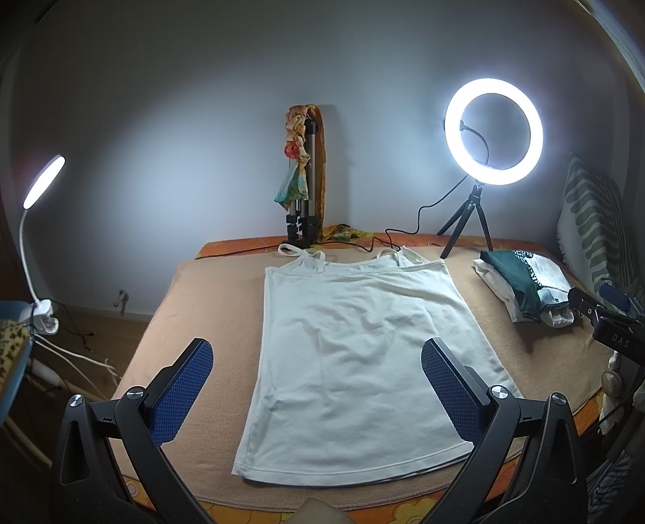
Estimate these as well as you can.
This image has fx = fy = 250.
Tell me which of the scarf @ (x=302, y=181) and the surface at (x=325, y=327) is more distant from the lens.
scarf @ (x=302, y=181)
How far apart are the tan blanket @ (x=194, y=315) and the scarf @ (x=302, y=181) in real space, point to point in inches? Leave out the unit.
13.9
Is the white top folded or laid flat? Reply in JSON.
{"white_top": "laid flat"}
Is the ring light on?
Yes, the ring light is glowing.
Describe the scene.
A white strappy top is spread out on a tan cloth, with two black gripper fingers with blue pads in the foreground. Behind it stand a lit ring light on a small tripod and an upright pole with colourful fabric hanging on it, against a pale wall. A lit lamp is on the left, and a small pile of green and white cloth and a striped pillow are on the right.
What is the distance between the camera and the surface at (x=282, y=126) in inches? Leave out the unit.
20.0
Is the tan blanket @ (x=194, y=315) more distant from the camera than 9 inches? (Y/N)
Y
